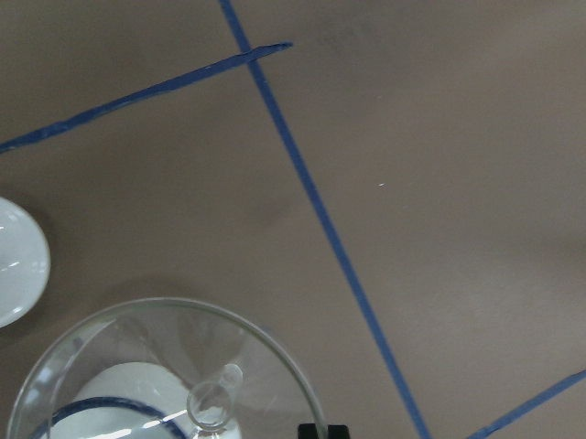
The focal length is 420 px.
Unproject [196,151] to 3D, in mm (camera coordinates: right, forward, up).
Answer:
(-82, 360, 59)

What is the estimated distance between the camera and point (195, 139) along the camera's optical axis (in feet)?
1.183

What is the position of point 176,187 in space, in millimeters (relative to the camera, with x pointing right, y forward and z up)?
(-98, 357, 29)

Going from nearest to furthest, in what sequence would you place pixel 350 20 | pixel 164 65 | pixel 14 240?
pixel 14 240
pixel 164 65
pixel 350 20

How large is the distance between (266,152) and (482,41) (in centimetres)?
23.3

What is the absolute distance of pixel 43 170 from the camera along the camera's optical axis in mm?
343

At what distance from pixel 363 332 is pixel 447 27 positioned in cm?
29.2

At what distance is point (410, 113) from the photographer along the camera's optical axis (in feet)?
1.279

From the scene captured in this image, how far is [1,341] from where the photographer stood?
33.8cm

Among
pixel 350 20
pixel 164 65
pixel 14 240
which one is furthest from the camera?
pixel 350 20

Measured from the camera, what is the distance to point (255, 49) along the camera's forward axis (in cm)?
37.0

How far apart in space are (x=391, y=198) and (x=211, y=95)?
18.2 centimetres

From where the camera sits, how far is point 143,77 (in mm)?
355

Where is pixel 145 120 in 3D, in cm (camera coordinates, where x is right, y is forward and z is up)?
(-12.3, 35.5, 8.5)

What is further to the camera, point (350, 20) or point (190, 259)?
point (350, 20)

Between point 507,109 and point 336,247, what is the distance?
21.2cm

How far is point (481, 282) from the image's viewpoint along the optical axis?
0.396 metres

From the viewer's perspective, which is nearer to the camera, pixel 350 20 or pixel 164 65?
pixel 164 65

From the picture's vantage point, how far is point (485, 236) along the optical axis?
39.8cm

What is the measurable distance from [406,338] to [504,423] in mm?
129

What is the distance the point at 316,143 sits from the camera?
37.6 centimetres

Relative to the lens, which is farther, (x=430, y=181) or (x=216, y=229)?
(x=430, y=181)

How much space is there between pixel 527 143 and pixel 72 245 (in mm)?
419
